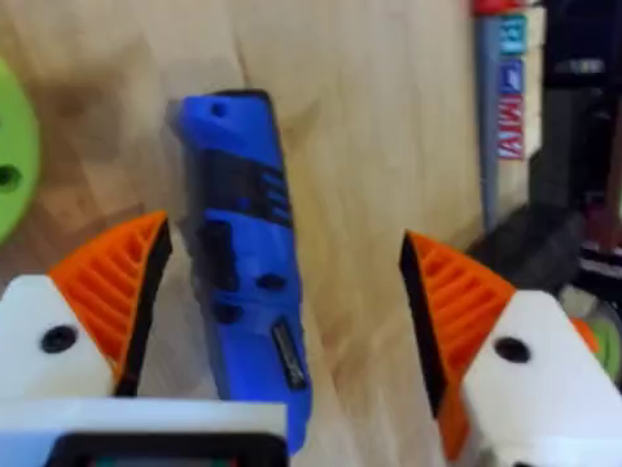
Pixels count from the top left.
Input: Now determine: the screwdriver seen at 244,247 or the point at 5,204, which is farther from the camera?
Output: The screwdriver seen at 244,247.
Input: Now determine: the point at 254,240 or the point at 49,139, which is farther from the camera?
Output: The point at 254,240.
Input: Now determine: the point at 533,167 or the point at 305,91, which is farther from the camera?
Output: The point at 533,167.
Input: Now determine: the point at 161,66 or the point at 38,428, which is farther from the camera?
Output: The point at 161,66.
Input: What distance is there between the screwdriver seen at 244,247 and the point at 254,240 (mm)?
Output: Around 5 millimetres.
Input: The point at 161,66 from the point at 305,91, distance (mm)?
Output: Around 88 millimetres.
